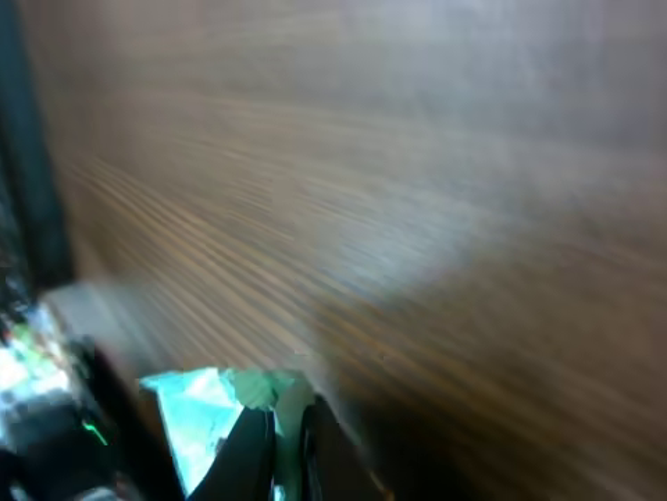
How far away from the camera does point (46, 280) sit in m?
0.409

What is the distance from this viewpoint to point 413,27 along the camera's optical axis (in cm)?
8.4

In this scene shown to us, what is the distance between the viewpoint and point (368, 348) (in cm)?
11.9

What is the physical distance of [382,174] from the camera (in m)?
0.099

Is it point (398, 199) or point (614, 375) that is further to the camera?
point (398, 199)

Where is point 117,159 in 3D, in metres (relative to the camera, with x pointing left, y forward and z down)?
(0.117, 0.233, -0.049)

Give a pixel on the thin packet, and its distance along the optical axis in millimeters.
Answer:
(204, 409), 106 millimeters

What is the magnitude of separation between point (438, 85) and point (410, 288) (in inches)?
1.69

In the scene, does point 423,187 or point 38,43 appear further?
point 38,43

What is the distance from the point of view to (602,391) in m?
0.078

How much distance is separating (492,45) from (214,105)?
0.095 metres

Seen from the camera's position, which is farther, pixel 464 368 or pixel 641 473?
pixel 464 368

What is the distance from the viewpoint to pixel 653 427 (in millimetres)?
73

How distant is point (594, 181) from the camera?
0.070 metres

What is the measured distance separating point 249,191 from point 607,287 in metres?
0.100

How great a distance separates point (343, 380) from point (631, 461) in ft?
0.231

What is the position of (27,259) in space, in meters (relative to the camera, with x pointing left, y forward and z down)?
(0.283, 0.389, 0.008)

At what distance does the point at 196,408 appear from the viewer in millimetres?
109
